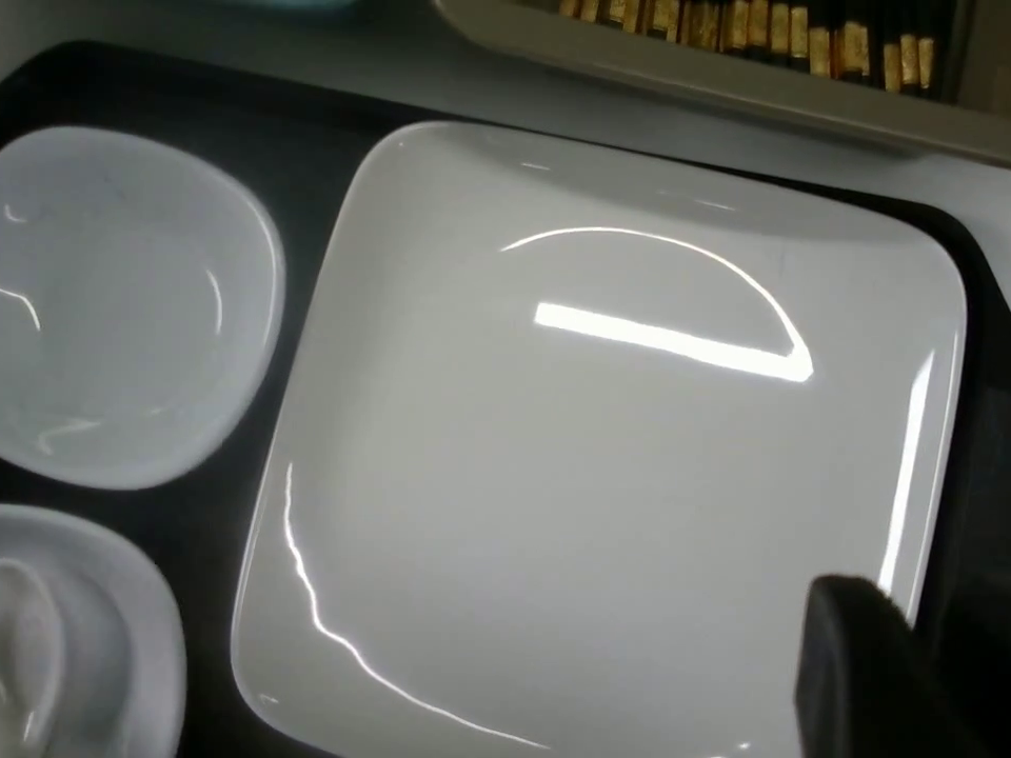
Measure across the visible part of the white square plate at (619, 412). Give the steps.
Actual size ~ 24.1 cm
Opposite edges: (283, 412), (927, 548)
Apparent size = sqrt((927 - 283)**2 + (548 - 412)**2) = 658 px
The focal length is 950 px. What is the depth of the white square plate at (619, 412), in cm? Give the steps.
Distance from the camera = focal length * actual size / apparent size = 950 * 24.1 / 658 = 34.8 cm
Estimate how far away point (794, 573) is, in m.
0.355
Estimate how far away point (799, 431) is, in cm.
35.8
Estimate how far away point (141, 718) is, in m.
0.344
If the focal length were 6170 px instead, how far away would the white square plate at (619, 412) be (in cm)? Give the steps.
Distance from the camera = focal length * actual size / apparent size = 6170 * 24.1 / 658 = 226.0 cm
